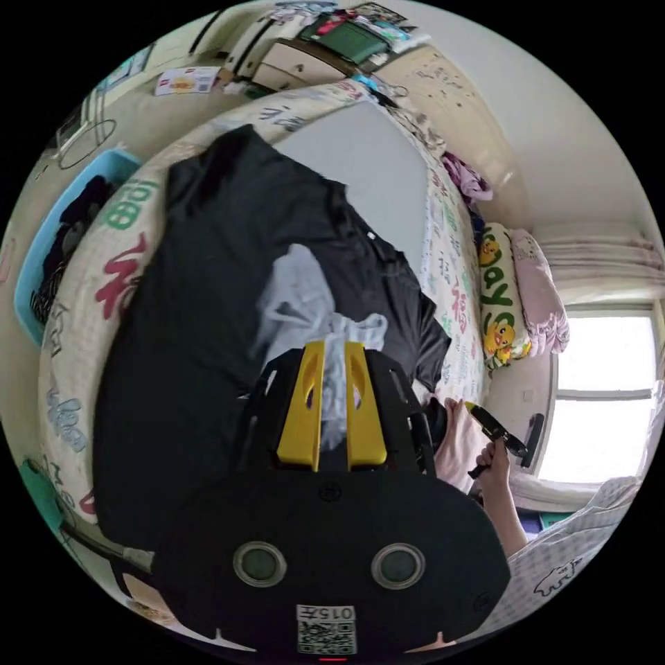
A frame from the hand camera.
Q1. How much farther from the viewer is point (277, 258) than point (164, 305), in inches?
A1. 3.6 inches

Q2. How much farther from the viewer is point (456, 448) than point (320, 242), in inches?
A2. 6.2 inches

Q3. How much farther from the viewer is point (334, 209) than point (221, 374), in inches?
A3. 4.1 inches

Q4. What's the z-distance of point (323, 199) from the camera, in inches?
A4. 12.2 inches

